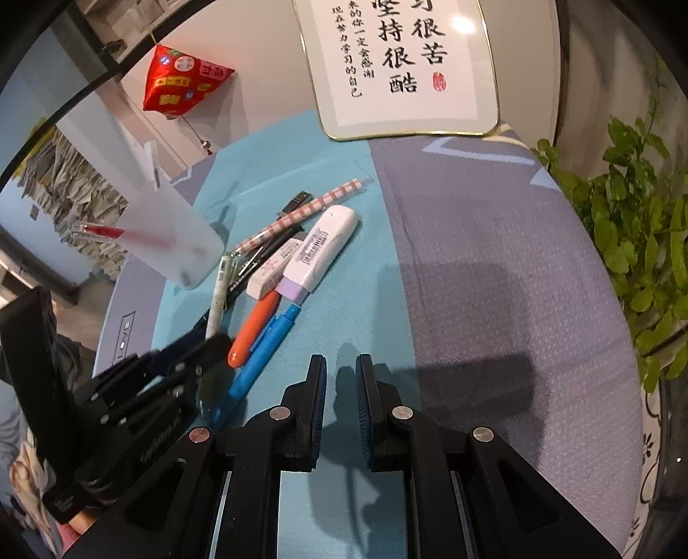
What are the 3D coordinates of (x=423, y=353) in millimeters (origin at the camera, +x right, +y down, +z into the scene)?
(45, 33, 140)

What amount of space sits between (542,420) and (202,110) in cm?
78.8

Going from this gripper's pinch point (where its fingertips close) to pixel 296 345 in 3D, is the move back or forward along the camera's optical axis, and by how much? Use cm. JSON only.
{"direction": "forward", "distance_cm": 3.9}

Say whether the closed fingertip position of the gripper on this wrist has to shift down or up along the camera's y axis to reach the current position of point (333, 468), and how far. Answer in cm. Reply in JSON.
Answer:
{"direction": "down", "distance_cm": 6.0}

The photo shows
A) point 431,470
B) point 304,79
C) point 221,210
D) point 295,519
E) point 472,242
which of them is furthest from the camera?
point 304,79

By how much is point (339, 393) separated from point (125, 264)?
0.425 m

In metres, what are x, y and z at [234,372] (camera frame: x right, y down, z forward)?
(-0.078, 0.057, 0.174)

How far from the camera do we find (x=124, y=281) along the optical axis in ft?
1.022

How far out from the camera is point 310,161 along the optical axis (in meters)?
0.265

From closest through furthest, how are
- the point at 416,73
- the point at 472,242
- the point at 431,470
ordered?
1. the point at 431,470
2. the point at 472,242
3. the point at 416,73

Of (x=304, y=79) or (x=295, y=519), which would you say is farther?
(x=304, y=79)

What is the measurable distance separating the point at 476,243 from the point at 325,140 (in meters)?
0.219

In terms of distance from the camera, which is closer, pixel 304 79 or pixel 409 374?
pixel 409 374

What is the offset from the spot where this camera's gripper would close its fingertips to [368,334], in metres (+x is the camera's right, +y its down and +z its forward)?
(0.015, -0.012, 0.027)

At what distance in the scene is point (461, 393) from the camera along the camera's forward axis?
0.122 m

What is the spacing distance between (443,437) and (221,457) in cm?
6.7

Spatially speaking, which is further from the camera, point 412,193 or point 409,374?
point 412,193

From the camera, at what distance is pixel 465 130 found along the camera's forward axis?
0.203 metres

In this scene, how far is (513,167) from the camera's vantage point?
0.175 m

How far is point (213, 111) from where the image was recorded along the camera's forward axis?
485mm

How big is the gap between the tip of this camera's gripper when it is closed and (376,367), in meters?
0.025

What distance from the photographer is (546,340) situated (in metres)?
0.116

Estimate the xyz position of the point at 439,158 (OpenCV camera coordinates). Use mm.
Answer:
(88, -123, 205)

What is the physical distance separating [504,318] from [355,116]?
0.796 feet

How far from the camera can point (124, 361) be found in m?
0.144

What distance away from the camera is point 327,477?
0.402ft

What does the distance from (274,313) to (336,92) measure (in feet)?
0.780
